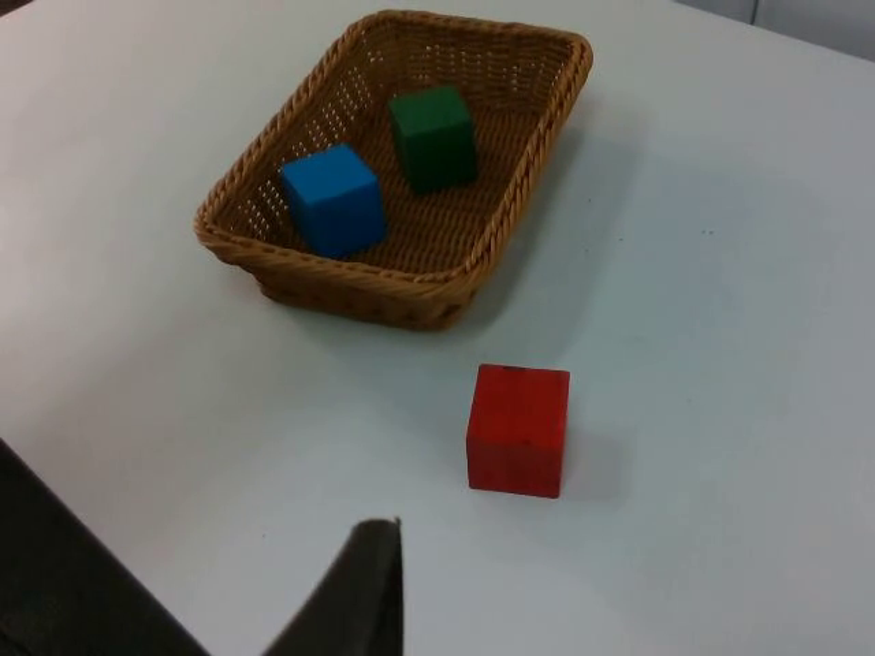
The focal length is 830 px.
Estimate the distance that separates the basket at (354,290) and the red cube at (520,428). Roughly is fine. About 14 cm apart.
